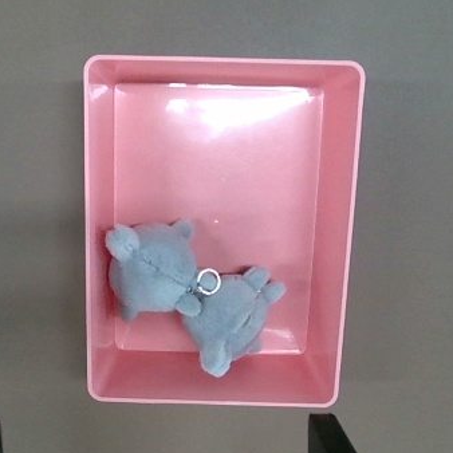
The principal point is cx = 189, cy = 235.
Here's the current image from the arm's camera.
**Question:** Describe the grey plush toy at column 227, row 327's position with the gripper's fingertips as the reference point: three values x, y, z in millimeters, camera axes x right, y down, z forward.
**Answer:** 48, 32, 352

